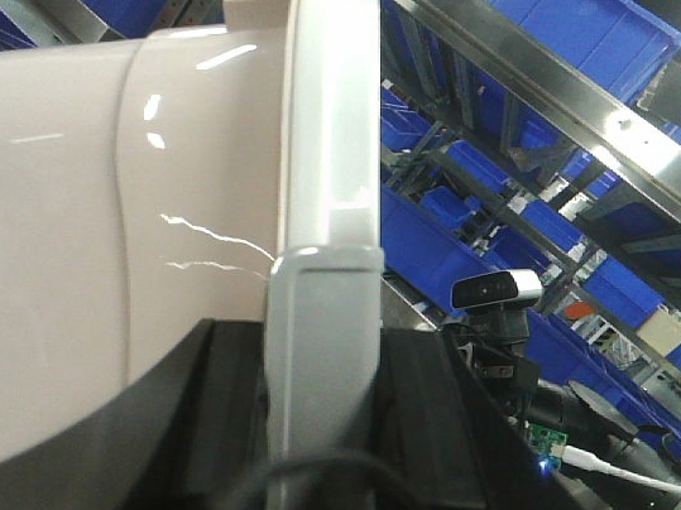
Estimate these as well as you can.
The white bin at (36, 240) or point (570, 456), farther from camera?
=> point (570, 456)
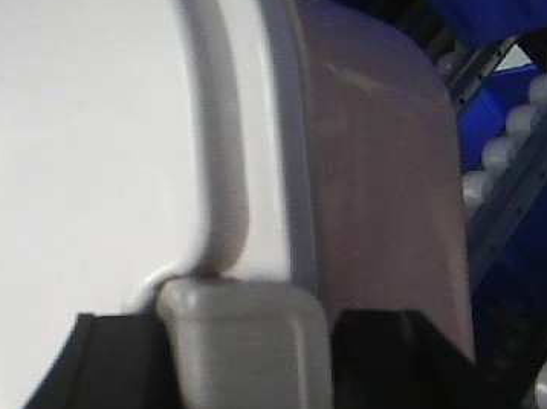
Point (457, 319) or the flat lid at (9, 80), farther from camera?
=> point (457, 319)
